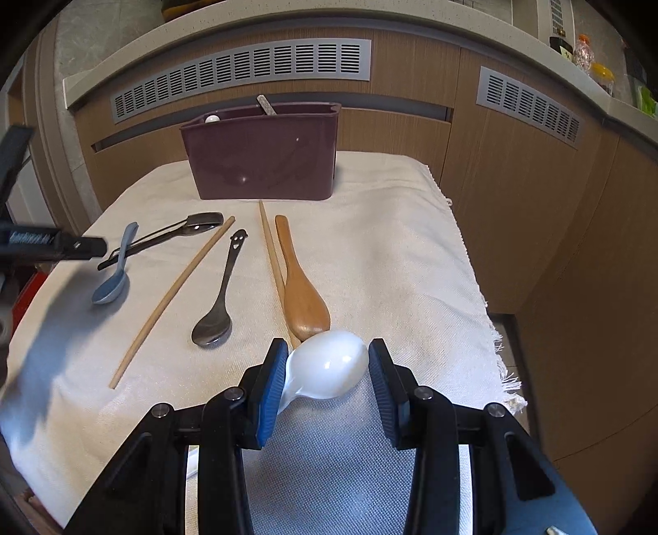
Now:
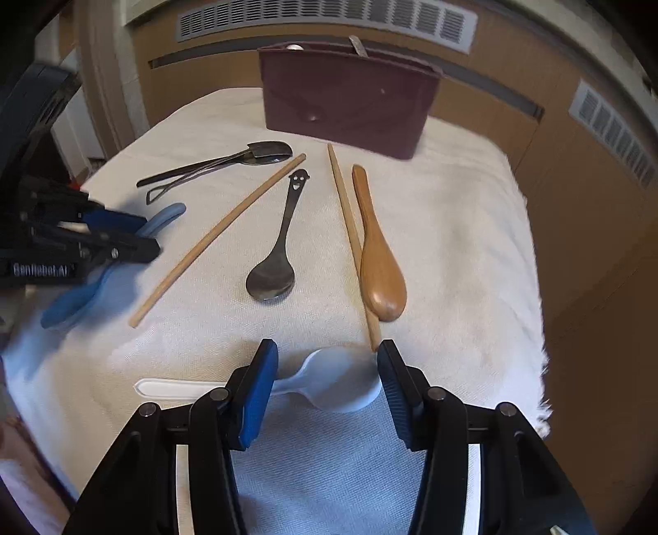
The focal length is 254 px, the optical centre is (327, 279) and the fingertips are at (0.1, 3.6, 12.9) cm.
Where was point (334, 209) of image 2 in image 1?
[263, 258]
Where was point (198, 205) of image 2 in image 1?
[150, 278]
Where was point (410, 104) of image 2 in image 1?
[316, 147]
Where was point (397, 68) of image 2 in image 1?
[298, 118]
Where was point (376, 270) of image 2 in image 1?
[296, 302]
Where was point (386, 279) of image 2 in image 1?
[305, 308]
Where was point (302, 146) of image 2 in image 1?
[233, 209]
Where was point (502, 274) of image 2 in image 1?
[428, 273]
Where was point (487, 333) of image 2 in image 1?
[418, 330]
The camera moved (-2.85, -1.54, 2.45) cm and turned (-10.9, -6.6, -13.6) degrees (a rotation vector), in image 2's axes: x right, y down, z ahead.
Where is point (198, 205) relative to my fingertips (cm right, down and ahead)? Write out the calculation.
Match in image 1: (150, 278)
Lens distortion: too large to triangulate
Depth by eye ≈ 19.4 cm
Right of the camera ≈ -11.2 cm
Down from the camera ≈ -6.4 cm
From the fingertips = (right, down, depth) − fingertips = (-11.2, -6.4, 19.4) − (0.1, 3.6, 12.9) = (-11.3, -10.0, 6.5) cm
Is that point where the fingertips would close? no
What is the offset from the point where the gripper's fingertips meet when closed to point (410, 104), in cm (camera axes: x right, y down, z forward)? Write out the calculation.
Match in image 1: (316, 147)
Lens distortion: too large to triangulate
Depth by eye ≈ 18.7 cm
Right of the camera ≈ 7.8 cm
Down from the camera ≈ -16.4 cm
From the fingertips = (right, down, depth) − fingertips = (7.8, -16.4, 18.7) − (0.1, 3.6, 12.9) = (7.7, -20.0, 5.8) cm
Is that point where the fingertips would close? no
